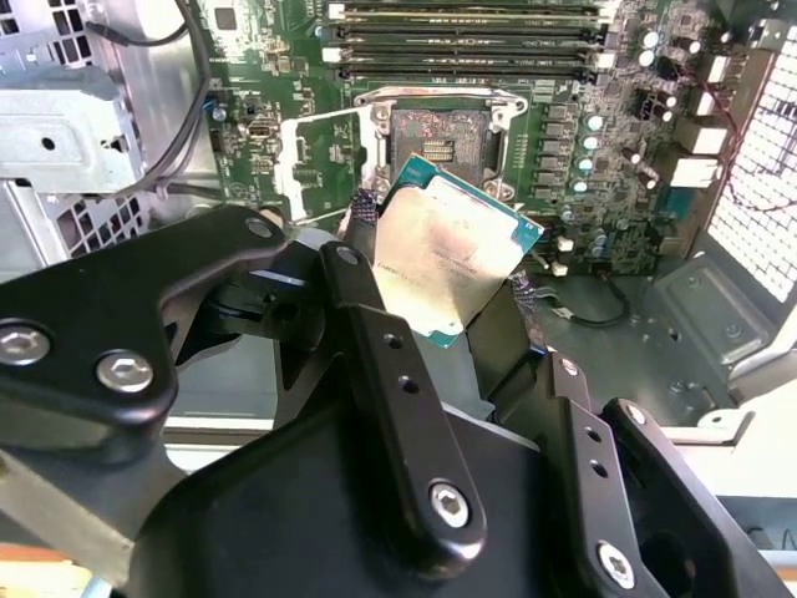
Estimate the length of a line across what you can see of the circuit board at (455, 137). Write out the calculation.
Real size ~ 28.3 cm
Edges: (211, 137), (670, 137)
Apparent size = 670 - 211 = 459 px
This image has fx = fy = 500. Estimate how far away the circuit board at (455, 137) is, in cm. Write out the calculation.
Distance from the camera = focal length * real size / apparent size = 500 * 28.3 / 459 = 30.8 cm
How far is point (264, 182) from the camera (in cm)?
32.5
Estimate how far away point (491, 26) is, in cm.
26.7
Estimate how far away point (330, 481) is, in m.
0.07
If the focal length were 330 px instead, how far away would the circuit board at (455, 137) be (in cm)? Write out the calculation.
Distance from the camera = focal length * real size / apparent size = 330 * 28.3 / 459 = 20.3 cm
